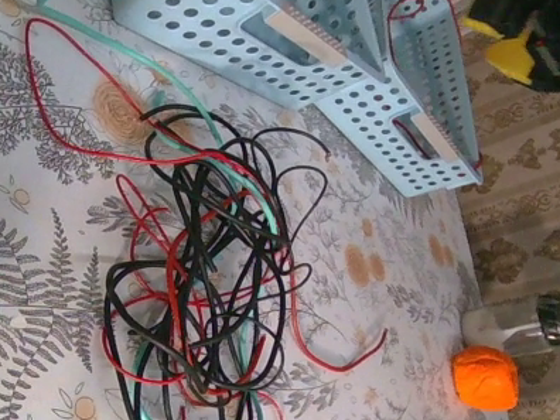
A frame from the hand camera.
Q: I need to know which is nearer the camera, pixel x=218, y=311 or pixel x=7, y=167.
A: Pixel x=7, y=167.
Q: Quick one: depth of pixel x=28, y=123?
A: Looks like 25.8 cm.
Q: Report the depth value at pixel x=137, y=252.
A: Its depth is about 28.9 cm.
Q: how far pixel x=478, y=354 from pixel x=218, y=311
A: About 39.4 cm apart.
Q: camera to pixel x=84, y=70 distance pls
A: Looks like 30.0 cm.
Q: Not the pixel distance, the real one: how far is pixel x=84, y=70 from pixel x=265, y=300?
A: roughly 18.1 cm
